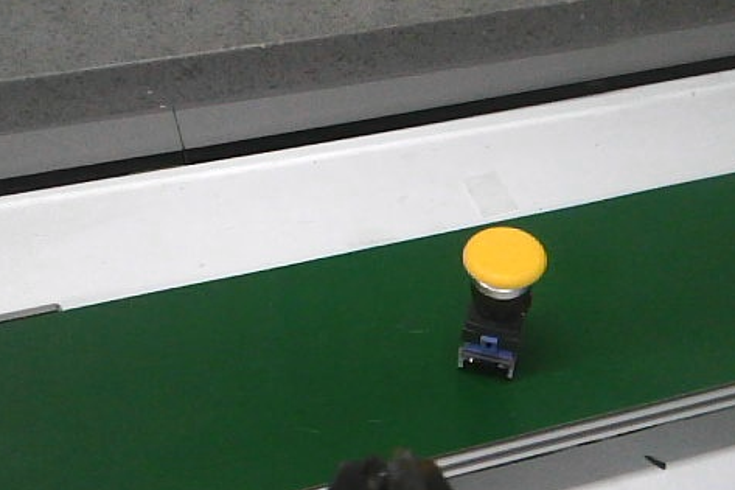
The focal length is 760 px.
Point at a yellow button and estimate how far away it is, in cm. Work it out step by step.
Location: (502, 257)
Opposite edges: (463, 258), (547, 258)
Apparent size = 547 - 463 = 84 px
Real size ≈ 3.8 cm
Depth = focal length × real size / apparent size = 760 × 3.8 / 84 = 34.4 cm
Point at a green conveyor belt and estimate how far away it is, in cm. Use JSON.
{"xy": [92, 425], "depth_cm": 38.5}
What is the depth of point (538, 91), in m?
0.66
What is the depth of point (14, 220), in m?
0.58
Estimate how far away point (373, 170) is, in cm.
61.3
